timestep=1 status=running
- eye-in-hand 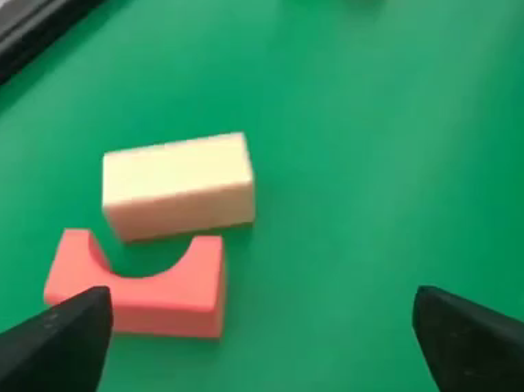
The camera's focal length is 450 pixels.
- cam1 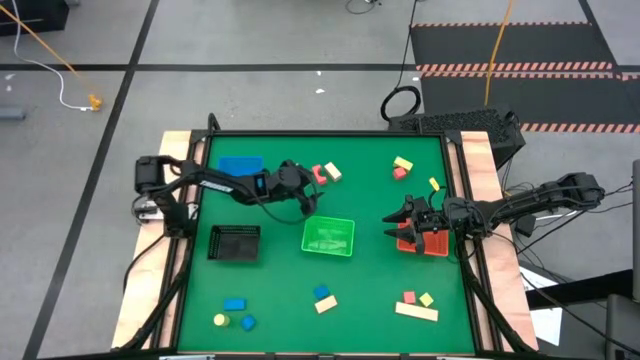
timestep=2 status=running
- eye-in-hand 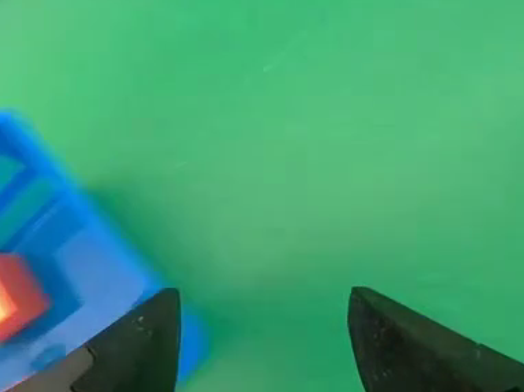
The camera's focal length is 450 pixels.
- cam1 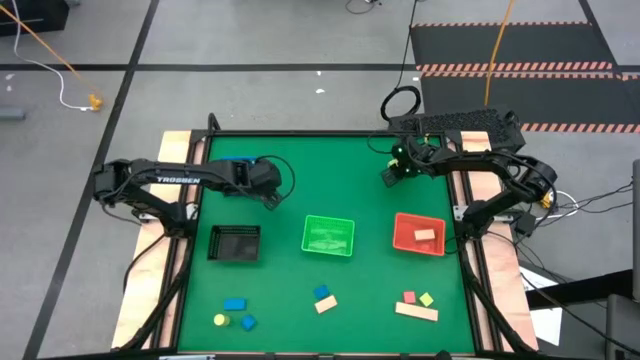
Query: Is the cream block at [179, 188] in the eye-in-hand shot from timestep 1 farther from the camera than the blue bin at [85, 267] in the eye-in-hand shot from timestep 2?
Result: No
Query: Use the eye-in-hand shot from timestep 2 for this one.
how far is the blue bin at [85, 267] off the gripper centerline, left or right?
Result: Left 73mm
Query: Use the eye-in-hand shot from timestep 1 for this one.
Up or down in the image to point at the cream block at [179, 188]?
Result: Up
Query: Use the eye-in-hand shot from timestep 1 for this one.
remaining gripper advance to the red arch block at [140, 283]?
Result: 36mm
